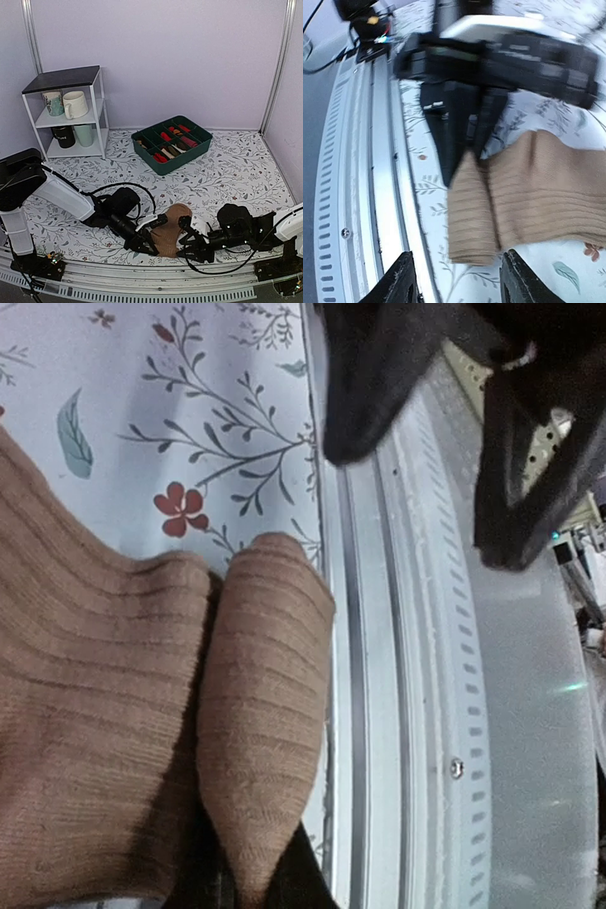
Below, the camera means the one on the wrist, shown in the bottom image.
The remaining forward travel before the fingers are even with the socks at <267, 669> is 7 millimeters.
